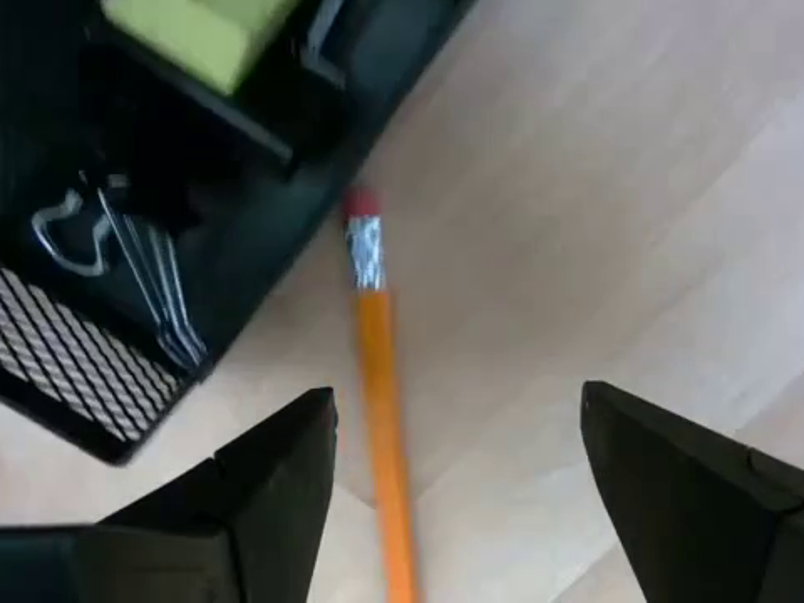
<question>does the gripper need to shift right to line up with the orange pencil at (374,402)
Write 1 for yes and 0 for no.</question>
<answer>0</answer>
<question>Where does the orange pencil at (374,402) lie vertically with respect to the gripper's line of approach, according to the wrist camera? Answer in a sentence.</question>
<answer>That's 0.6 cm down, gripper frame.</answer>
